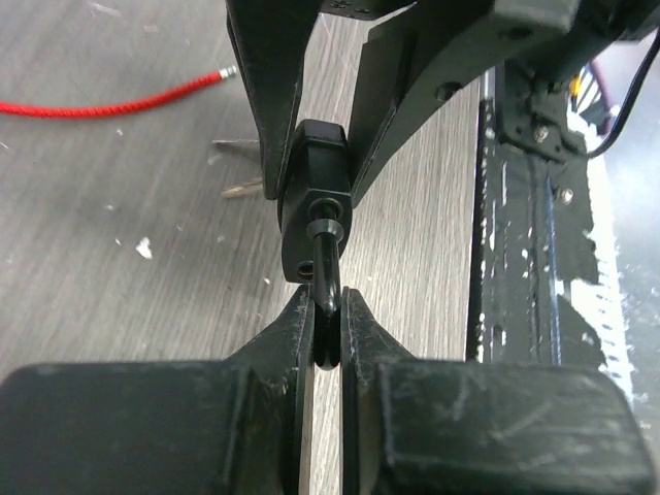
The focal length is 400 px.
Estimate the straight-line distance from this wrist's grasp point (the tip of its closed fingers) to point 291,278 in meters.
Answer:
0.030

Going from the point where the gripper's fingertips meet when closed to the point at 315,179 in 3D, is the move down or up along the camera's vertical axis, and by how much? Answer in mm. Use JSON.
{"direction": "up", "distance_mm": 42}

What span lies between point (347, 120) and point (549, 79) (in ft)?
0.655

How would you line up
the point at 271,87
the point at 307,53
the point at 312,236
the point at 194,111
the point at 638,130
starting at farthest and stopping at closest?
the point at 638,130 → the point at 307,53 → the point at 194,111 → the point at 312,236 → the point at 271,87

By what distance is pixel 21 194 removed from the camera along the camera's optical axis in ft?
0.621

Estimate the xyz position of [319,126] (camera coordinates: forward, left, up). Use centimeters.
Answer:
(17.0, 0.5, 5.2)

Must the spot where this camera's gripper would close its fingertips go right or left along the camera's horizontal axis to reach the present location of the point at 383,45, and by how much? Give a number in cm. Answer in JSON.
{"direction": "right", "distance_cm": 2.2}

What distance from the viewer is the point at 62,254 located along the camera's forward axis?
0.187m

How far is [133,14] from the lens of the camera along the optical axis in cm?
24.5

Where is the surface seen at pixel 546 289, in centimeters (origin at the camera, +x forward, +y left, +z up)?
(28.5, -15.3, -2.8)

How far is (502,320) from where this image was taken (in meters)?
0.264

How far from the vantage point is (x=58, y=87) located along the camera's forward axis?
213 mm

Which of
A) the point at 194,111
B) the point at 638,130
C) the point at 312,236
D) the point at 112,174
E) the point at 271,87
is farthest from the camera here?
the point at 638,130

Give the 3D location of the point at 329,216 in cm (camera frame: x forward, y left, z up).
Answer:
(14.8, 0.0, 1.2)

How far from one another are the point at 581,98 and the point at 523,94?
8.9cm

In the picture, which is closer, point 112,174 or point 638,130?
point 112,174

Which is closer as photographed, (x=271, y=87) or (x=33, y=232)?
(x=271, y=87)

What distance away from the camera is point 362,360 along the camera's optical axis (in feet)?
0.266

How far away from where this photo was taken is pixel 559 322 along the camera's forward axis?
0.909 feet

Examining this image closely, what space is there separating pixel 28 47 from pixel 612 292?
0.413 metres

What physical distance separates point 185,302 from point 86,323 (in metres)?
0.043

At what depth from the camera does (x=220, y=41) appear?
261 millimetres

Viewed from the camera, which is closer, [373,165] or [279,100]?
[279,100]

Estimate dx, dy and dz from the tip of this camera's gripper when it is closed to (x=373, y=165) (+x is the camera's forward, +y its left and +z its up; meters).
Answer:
(0.011, -0.019, 0.050)

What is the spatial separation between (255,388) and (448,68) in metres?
0.107

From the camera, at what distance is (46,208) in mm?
191

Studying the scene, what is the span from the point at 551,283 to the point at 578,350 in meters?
0.048
